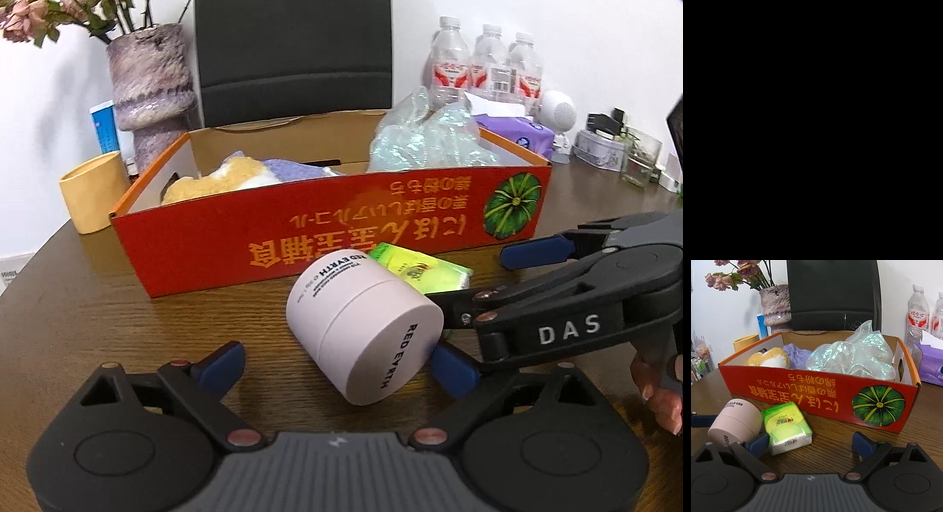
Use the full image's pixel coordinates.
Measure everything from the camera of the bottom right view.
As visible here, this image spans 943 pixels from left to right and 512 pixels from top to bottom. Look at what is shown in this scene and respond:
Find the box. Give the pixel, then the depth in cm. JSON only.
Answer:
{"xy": [821, 393], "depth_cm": 16.9}

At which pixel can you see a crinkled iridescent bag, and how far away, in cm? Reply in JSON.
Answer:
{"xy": [852, 359], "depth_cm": 17.1}

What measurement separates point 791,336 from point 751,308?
1.548ft

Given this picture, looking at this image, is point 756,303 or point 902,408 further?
point 756,303

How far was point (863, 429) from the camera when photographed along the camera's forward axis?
170 millimetres

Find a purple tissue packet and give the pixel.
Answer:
(941, 370)

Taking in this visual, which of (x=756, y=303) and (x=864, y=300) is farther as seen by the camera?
(x=756, y=303)

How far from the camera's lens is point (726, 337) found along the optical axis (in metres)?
0.963

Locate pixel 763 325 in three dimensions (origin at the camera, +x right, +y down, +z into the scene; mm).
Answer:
(-219, -258, 537)

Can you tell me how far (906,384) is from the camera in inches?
4.71

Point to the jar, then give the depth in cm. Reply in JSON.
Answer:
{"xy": [738, 422], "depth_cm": 13.0}

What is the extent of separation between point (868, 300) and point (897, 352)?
0.442 feet

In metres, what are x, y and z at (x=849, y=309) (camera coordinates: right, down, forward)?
(0.080, -0.188, 0.312)

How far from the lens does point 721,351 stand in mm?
1134

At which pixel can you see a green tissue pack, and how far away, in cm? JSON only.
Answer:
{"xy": [786, 426], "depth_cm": 15.6}

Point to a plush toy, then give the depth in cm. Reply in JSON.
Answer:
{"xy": [770, 359], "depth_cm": 26.3}

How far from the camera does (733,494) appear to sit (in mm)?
35

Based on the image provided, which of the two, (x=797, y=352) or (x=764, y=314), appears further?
(x=764, y=314)

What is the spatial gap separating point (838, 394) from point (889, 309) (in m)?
0.369

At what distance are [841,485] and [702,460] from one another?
8.0cm

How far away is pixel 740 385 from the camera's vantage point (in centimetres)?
23.7

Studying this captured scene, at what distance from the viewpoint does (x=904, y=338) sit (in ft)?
1.218

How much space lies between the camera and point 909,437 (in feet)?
0.483
